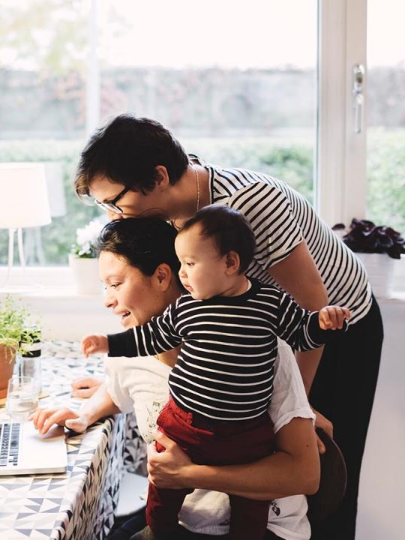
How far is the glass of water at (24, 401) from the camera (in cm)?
190.8
